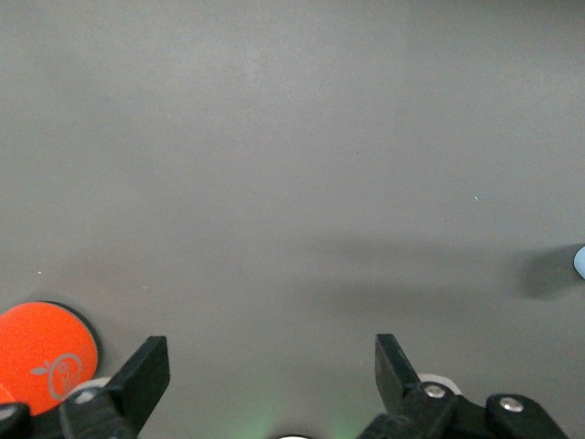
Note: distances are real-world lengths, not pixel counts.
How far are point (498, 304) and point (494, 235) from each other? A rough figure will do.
0.12 m

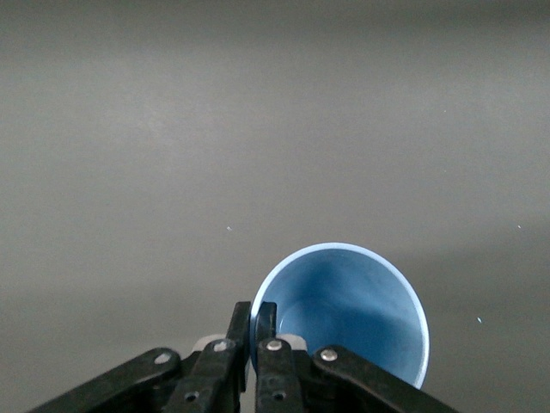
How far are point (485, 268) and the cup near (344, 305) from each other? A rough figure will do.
0.41 m

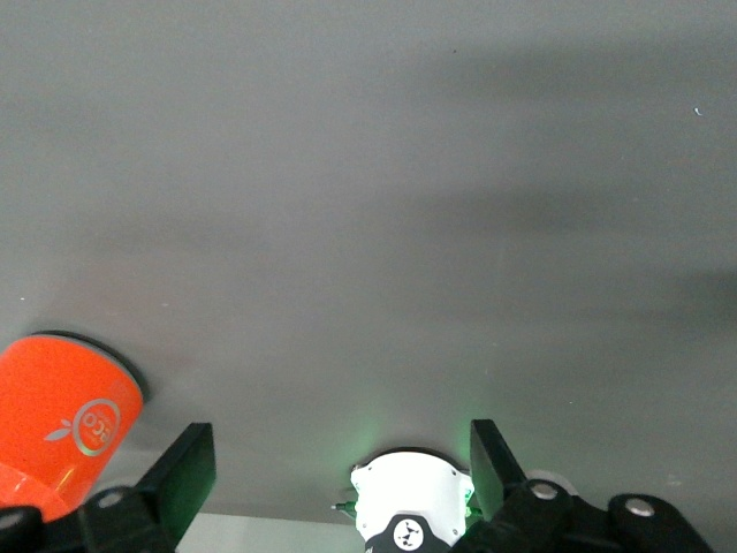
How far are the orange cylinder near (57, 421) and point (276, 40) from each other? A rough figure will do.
0.47 m

